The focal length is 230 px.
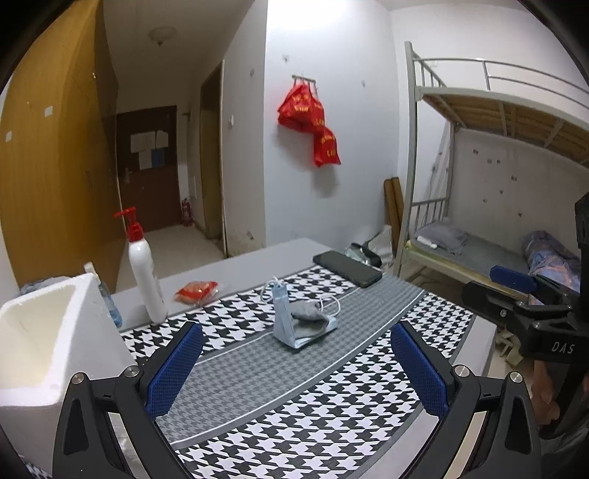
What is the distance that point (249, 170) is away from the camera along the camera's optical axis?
1490 mm

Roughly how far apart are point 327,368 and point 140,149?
3889mm

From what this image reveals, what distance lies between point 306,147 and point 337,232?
772mm

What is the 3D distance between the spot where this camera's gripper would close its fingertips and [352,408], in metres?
0.179

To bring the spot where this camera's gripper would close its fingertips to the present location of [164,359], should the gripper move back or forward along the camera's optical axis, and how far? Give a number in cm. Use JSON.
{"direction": "back", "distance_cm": 5.7}

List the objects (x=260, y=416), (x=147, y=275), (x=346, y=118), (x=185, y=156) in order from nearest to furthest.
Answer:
(x=260, y=416) < (x=147, y=275) < (x=346, y=118) < (x=185, y=156)

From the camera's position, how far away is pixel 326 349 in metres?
0.309

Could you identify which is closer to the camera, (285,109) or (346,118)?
(285,109)

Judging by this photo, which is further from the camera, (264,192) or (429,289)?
(429,289)

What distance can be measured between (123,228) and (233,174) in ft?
8.051

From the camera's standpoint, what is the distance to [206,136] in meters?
2.301

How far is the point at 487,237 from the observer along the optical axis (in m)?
1.558

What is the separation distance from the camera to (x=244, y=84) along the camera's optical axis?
4.162ft

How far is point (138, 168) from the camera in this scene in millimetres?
2741

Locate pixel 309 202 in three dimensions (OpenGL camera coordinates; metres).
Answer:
(0.097, 0.397, -1.625)

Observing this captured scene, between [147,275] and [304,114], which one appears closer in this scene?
[147,275]

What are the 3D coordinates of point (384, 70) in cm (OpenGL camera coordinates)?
(89.1, 187.6, -158.1)

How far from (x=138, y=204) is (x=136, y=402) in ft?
12.864

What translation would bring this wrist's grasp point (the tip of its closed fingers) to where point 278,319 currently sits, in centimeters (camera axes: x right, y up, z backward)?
(-2.5, -5.2, -17.4)

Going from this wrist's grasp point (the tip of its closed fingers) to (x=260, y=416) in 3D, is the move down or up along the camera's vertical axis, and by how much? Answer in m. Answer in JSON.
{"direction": "down", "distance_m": 0.146}

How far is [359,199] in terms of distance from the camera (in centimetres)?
195.4

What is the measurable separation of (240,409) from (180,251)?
2682 mm

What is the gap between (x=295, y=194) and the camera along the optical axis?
153.4 cm

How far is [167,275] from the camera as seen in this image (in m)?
1.973

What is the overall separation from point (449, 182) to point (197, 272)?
2.250 m

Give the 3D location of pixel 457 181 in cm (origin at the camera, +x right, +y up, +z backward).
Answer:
(154.7, 72.4, -168.6)

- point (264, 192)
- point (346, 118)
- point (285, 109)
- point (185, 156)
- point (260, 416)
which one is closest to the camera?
point (260, 416)
